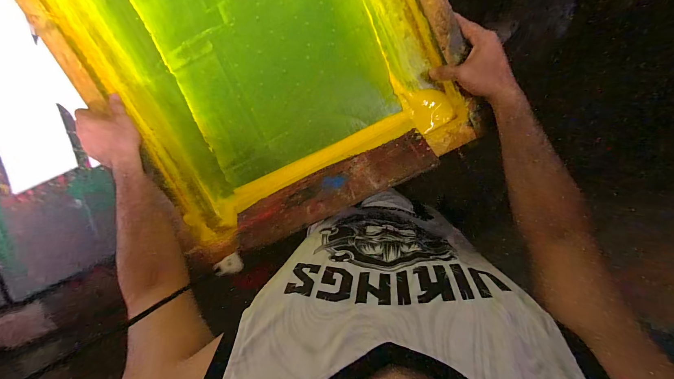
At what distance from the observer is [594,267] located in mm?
368

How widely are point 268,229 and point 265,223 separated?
0.018m

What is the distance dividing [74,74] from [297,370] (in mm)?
630

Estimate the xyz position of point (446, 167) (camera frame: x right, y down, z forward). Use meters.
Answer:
(0.210, -0.042, 0.565)

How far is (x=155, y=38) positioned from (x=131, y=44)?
52 millimetres

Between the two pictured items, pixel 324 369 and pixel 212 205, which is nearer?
pixel 324 369

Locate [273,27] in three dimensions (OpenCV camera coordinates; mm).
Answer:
(-115, -292, 532)

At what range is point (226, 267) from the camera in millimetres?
446

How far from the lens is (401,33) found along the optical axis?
51.7cm

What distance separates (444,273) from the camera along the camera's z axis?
310 millimetres

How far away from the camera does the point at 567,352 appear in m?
0.226

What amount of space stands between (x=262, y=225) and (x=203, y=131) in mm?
225

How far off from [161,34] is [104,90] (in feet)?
0.486

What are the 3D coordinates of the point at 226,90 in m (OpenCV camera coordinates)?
(-0.210, -0.188, 0.563)

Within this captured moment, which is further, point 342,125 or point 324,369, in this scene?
point 342,125

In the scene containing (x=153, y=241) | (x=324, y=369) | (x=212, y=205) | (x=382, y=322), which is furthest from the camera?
(x=212, y=205)

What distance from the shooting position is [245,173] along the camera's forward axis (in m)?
0.604

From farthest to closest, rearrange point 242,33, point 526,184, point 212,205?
point 212,205 → point 242,33 → point 526,184

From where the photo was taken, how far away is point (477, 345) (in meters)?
0.226

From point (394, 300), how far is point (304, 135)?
1.243 feet

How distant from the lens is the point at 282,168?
0.594m

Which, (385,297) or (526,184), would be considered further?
(526,184)

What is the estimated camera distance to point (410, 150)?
493mm
